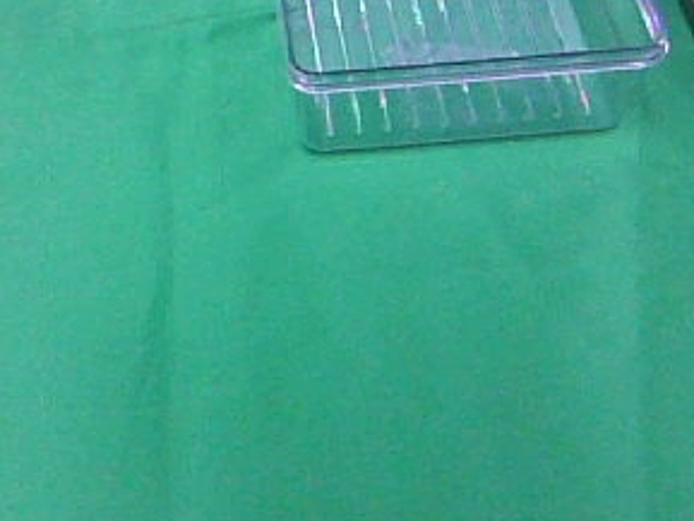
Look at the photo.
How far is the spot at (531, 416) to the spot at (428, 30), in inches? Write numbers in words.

Seven inches.

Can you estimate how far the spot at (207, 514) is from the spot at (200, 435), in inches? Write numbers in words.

One inch.

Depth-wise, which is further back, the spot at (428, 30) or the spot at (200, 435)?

The spot at (428, 30).

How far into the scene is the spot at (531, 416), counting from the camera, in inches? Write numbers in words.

Sixteen inches.

